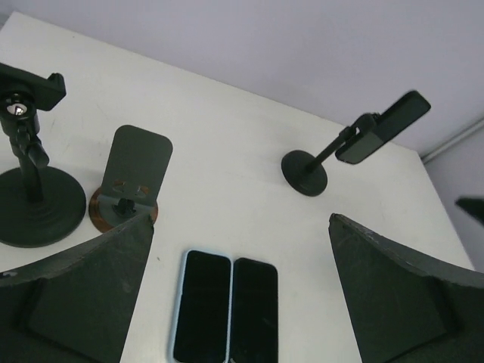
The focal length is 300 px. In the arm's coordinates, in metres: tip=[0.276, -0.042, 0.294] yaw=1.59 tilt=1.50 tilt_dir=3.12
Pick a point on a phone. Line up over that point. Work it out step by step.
Phone: pixel (254, 340)
Going straight down, the gripper lands at: (136, 319)
Offset right in the image ≈ 0.160 m
Offset up in the image ≈ -0.014 m
Image right, in the arm's axes = (cos(yaw), sin(yaw)) = (cos(1.59), sin(1.59)) = (-0.019, 1.000)
Image up, in the arm's axes = (-sin(yaw), cos(yaw)) = (-1.000, -0.019)
Move = offset right × image right + offset up × image up = 0.160 × (-0.019, 1.000) + (-0.014) × (-1.000, -0.019) = (0.011, 0.160) m
Goal = tip + move = (0.276, -0.042) + (0.011, 0.160) = (0.287, 0.118) m
Length of the move = √(0.011² + 0.160²) = 0.160 m
Lined up already (within 0.02 m)? 0.160 ≥ 0.02, so no
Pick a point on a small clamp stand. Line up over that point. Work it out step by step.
Small clamp stand: pixel (42, 200)
Going straight down, the gripper lands at: (136, 319)
Offset right in the image ≈ -0.141 m
Offset up in the image ≈ 0.123 m
Image right, in the arm's axes = (cos(yaw), sin(yaw)) = (cos(1.59), sin(1.59)) = (-0.019, 1.000)
Image up, in the arm's axes = (-sin(yaw), cos(yaw)) = (-1.000, -0.019)
Move = offset right × image right + offset up × image up = -0.141 × (-0.019, 1.000) + 0.123 × (-1.000, -0.019) = (-0.120, -0.143) m
Goal = tip + move = (0.276, -0.042) + (-0.120, -0.143) = (0.156, -0.185) m
Length of the move = √((-0.120)² + (-0.143)²) = 0.187 m
Lined up already (within 0.02 m)? 0.187 ≥ 0.02, so no
